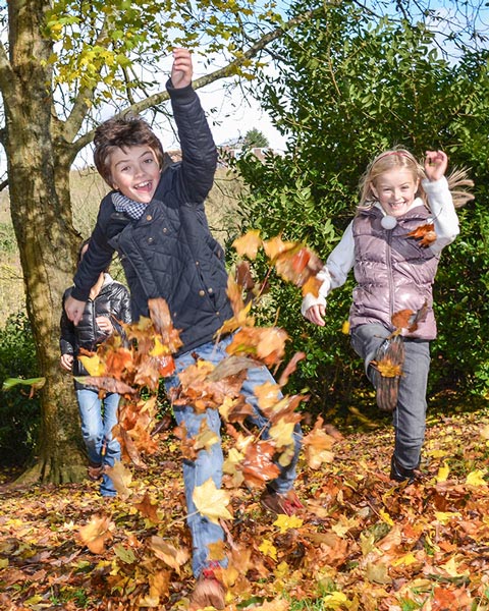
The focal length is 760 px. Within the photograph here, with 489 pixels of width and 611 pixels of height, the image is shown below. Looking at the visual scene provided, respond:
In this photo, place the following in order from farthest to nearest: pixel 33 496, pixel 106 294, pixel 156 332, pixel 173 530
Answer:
pixel 33 496
pixel 106 294
pixel 173 530
pixel 156 332

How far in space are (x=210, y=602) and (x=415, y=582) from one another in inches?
29.0

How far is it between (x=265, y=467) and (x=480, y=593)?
836mm

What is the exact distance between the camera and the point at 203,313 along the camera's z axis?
3.06 metres

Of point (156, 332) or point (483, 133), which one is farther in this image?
point (483, 133)

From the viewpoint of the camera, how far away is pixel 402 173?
3.84m

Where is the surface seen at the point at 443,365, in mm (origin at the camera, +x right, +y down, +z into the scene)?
(2088, 625, 7980)

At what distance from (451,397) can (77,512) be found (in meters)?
4.47

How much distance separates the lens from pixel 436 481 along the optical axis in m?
3.91

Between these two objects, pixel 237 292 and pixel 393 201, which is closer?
pixel 237 292

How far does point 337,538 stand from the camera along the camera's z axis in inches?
121

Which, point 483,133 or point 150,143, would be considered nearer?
point 150,143

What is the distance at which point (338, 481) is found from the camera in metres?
4.09

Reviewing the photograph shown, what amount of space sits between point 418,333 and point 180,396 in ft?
4.55

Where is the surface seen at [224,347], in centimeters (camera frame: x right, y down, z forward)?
(-8, 17, 308)

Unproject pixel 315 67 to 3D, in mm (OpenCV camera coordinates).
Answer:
(672, -2257, 7223)

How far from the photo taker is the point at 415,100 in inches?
276

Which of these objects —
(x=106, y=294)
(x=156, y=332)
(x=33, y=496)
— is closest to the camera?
(x=156, y=332)

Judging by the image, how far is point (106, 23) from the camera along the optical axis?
737cm

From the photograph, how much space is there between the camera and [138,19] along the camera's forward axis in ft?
21.6

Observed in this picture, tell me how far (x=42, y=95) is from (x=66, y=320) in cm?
258

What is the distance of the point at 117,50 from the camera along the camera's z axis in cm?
678

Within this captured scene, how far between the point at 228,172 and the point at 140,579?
5.33 metres
